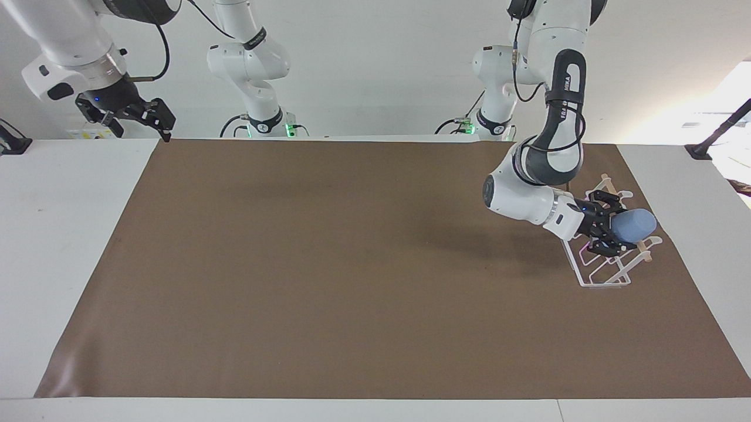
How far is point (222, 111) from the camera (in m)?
1.870
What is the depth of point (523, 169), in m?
0.717
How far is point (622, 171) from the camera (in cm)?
118.7
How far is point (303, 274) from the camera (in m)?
0.950
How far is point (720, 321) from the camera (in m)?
0.903
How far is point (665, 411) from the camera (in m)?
0.781
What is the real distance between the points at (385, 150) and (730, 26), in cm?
169.2
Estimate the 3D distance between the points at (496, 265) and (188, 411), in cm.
80.3
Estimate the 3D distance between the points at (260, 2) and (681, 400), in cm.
182.0
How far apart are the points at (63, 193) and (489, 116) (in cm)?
138.7
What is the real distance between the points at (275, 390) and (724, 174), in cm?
151.4
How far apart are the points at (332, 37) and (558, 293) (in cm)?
134.0
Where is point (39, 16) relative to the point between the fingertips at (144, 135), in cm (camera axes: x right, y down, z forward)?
4.9, -9.0, -27.7
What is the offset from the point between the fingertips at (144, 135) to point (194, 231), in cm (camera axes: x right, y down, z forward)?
-4.9, 21.0, 29.8
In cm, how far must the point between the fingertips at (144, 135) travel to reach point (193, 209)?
38.0
